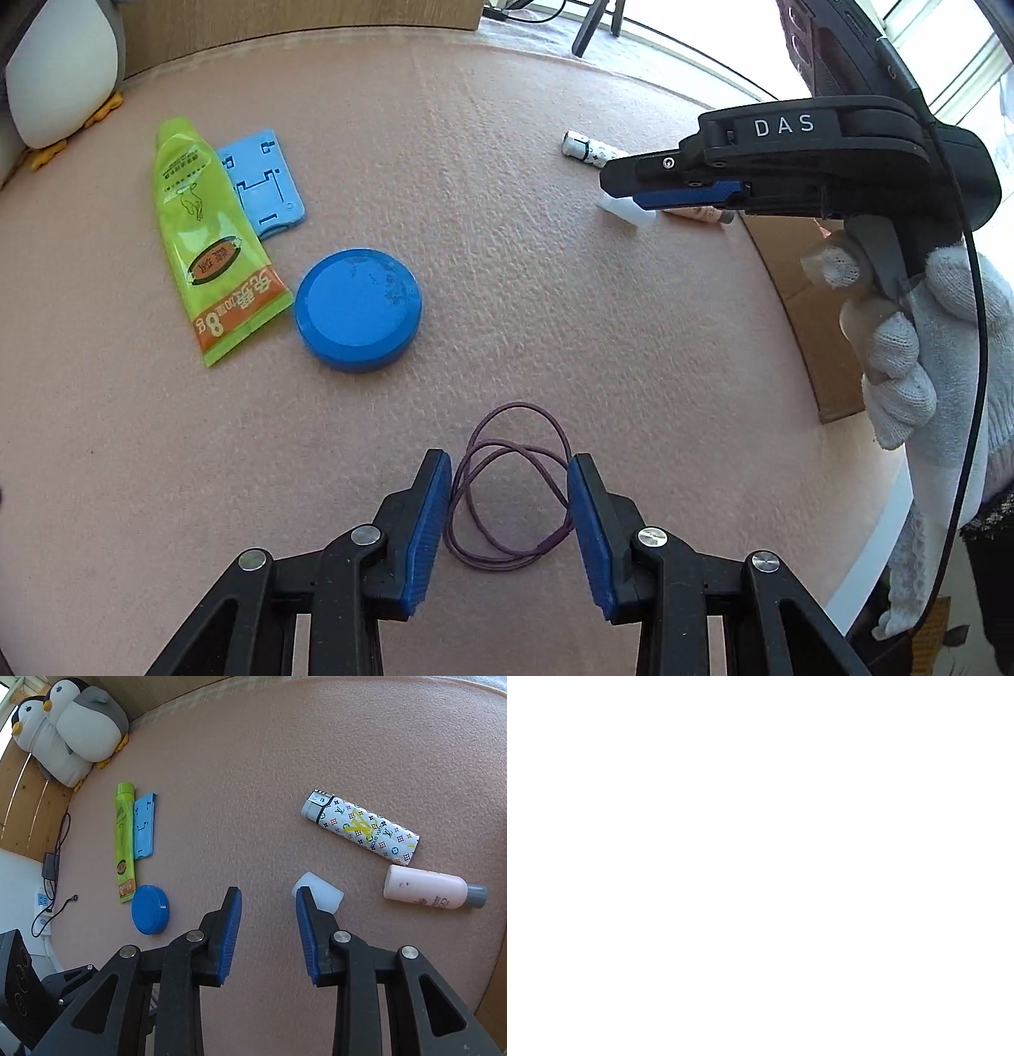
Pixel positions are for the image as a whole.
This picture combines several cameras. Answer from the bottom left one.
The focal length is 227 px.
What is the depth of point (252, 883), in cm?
16.8
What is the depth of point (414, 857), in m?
0.126
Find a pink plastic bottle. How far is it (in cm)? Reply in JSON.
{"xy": [427, 887], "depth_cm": 10.3}
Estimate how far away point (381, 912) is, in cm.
12.6
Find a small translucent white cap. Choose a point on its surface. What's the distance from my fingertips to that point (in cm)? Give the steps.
Where the fingertips would meet: at (269, 898), depth ≈ 12.9 cm
Small translucent white cap: at (322, 893), depth ≈ 14.1 cm
Forward = object depth - fingertip depth = 14.1 - 12.9 = 1.2 cm
Right of the fingertips ≈ 3.4 cm
Down from the fingertips ≈ 0.1 cm
Straight-line distance = sqrt(forward^2 + right^2 + down^2) = sqrt(1.2^2 + 3.4^2 + 0.1^2) = 3.6 cm
